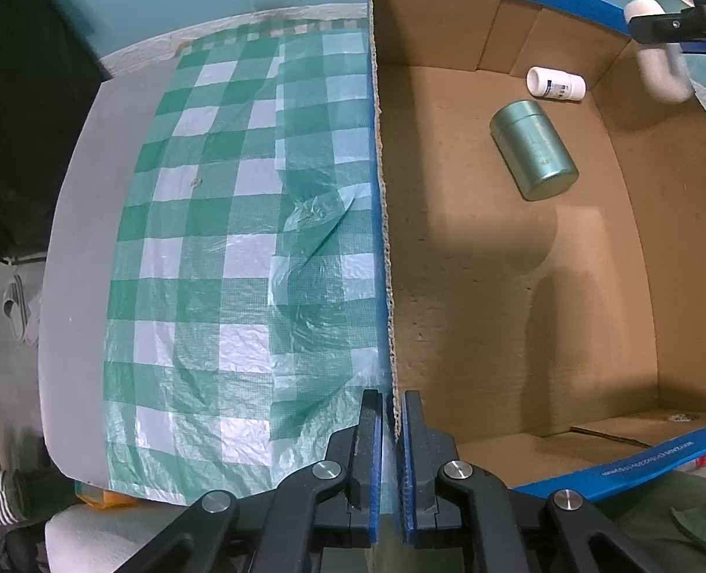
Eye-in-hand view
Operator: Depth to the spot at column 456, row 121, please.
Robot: 9.8 inches
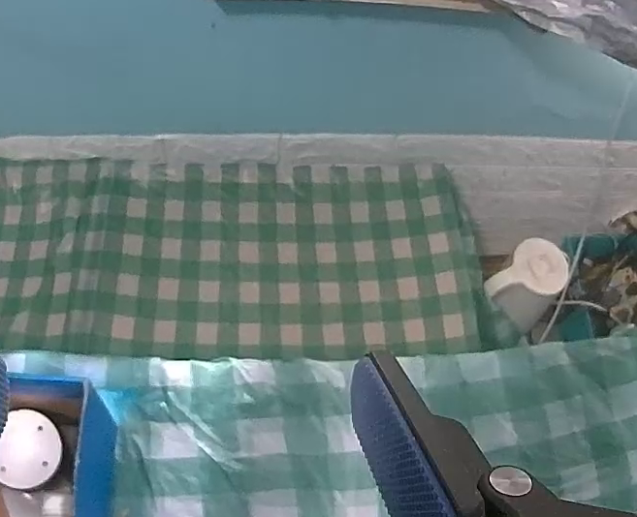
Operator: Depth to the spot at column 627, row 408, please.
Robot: 18.8 inches
